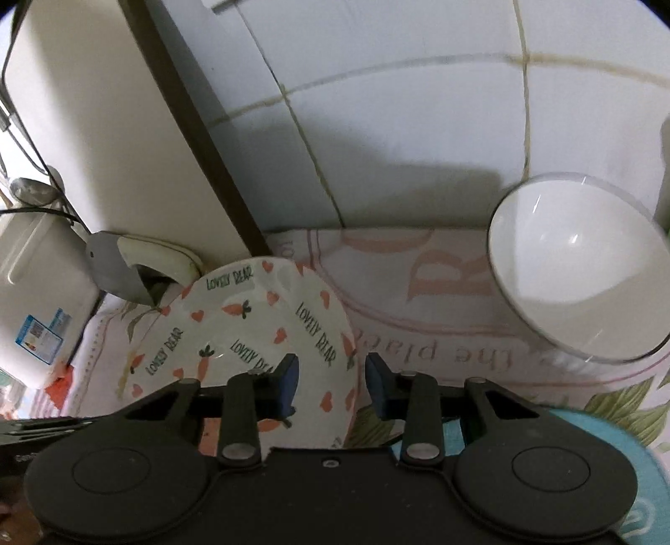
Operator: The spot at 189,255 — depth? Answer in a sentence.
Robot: The camera sees the spot at 189,255 at a depth of 25.4 centimeters.
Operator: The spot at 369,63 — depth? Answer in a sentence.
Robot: The camera sees the spot at 369,63 at a depth of 14.6 centimeters.
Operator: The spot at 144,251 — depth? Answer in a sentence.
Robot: The camera sees the spot at 144,251 at a depth of 26.1 centimeters.
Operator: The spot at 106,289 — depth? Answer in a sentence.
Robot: The camera sees the spot at 106,289 at a depth of 35.4 centimeters.
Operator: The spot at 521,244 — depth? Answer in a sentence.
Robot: The camera sees the spot at 521,244 at a depth of 15.6 centimeters.
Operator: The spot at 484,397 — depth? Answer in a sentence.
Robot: The camera sees the spot at 484,397 at a depth of 7.6 centimeters.
